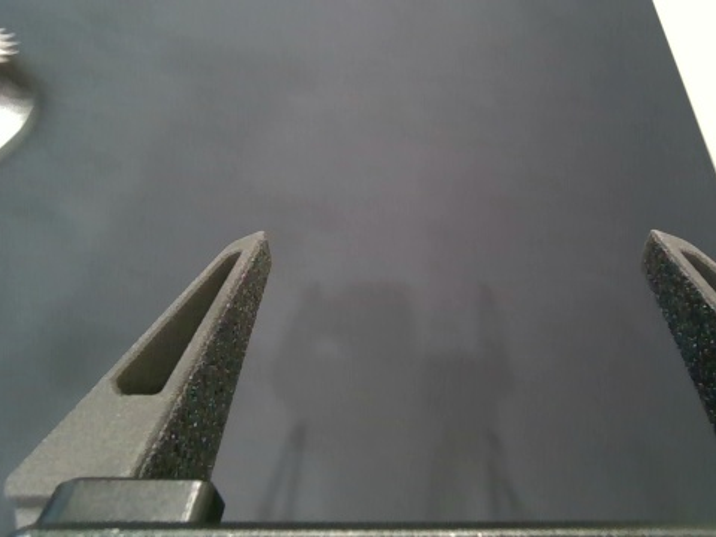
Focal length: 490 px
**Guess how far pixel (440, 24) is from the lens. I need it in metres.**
Maybe 0.385 m.

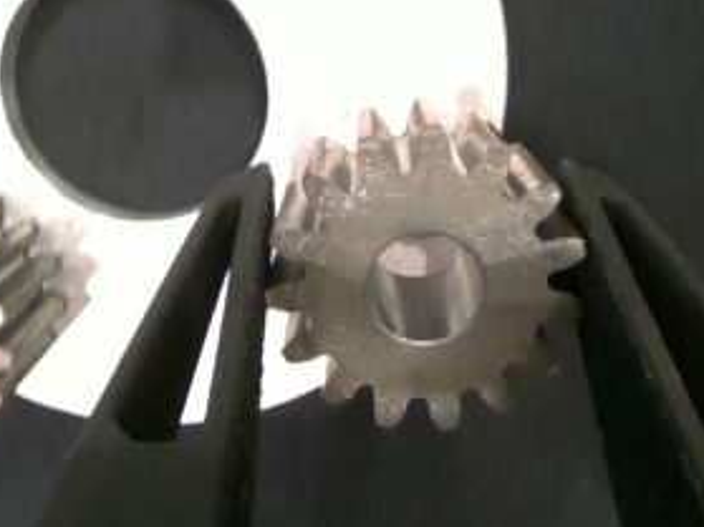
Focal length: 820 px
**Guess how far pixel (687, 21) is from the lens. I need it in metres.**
Maybe 0.151 m.

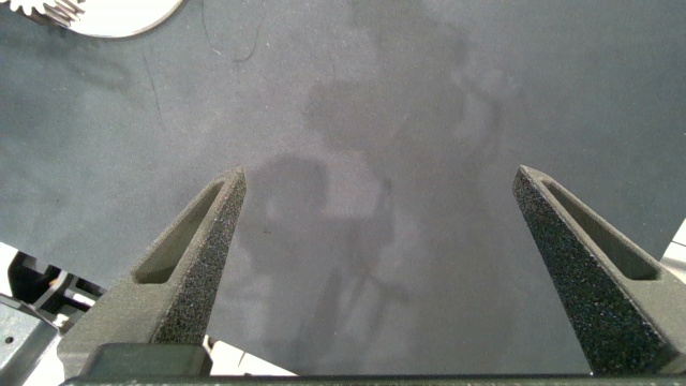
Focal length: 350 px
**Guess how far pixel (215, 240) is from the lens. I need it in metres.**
Maybe 0.097 m.

